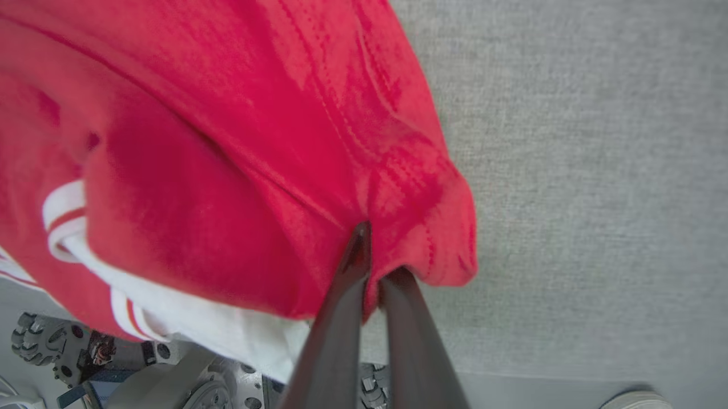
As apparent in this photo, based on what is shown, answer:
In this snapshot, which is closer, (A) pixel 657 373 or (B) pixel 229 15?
(B) pixel 229 15

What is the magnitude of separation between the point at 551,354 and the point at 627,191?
8.1 centimetres

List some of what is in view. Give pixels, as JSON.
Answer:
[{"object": "garment", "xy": [256, 170]}]

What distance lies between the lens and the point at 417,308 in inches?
2.73

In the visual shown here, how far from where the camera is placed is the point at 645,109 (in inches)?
3.57

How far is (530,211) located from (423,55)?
0.226 ft

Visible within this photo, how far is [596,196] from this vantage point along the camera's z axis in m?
0.10

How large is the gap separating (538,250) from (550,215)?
0.59 inches

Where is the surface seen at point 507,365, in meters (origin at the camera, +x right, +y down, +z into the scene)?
(0.069, 0.078, 0.133)

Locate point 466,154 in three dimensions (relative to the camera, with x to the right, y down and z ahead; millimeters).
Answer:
(37, -18, 99)

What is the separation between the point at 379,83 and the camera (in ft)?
0.31

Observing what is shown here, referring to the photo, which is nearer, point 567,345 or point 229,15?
point 229,15

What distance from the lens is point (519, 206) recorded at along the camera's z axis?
0.10 metres

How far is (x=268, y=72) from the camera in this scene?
9.4 cm

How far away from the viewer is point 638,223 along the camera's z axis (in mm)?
103

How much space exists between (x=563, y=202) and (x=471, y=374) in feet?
0.31

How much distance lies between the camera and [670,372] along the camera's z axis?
0.415 ft
